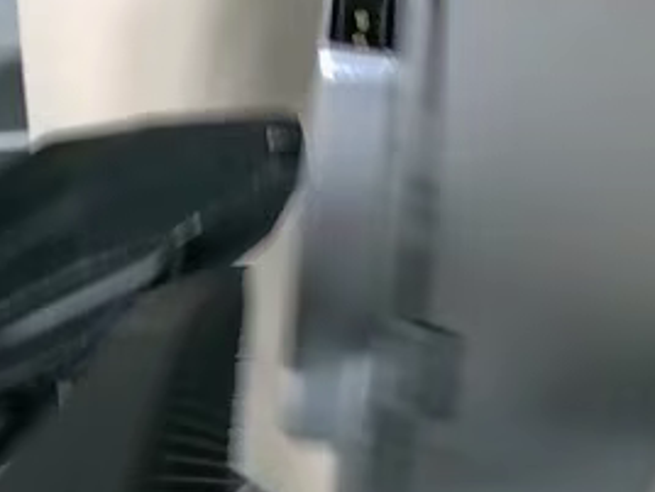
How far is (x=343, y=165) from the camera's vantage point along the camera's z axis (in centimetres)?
8.5

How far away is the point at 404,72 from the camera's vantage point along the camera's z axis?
8.2cm

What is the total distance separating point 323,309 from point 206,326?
1.1 centimetres

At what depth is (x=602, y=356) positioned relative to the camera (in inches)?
3.17

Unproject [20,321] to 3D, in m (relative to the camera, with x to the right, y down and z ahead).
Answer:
(-0.042, 0.010, 0.135)

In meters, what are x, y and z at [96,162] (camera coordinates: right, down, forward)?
(-0.031, -0.011, 0.130)

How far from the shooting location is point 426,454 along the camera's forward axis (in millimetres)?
84

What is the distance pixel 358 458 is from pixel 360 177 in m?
0.025

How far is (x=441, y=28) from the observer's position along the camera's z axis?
0.265 feet

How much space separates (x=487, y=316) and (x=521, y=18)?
25 millimetres

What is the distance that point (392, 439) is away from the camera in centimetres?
8.4

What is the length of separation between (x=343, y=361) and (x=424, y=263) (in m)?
0.013

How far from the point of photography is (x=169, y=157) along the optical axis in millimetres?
123

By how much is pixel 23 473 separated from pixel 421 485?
0.034 meters

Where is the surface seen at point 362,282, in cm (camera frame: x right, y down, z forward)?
(0.3, 0.3, 8.5)

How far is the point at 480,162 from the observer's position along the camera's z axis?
0.078m

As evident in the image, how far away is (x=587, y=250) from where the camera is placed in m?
0.078
